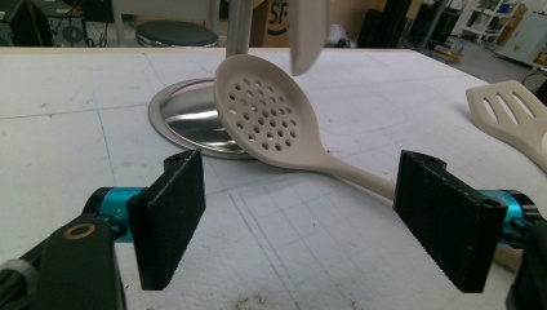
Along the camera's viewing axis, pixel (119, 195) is 7.7 centimeters out.
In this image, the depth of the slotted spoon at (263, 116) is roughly 23.4 centimeters.
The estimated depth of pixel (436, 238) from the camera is 8.2 centimeters.
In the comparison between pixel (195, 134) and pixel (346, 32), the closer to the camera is pixel (195, 134).
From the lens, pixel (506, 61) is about 365.7 centimeters away.
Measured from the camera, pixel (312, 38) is 18.4 centimeters away.
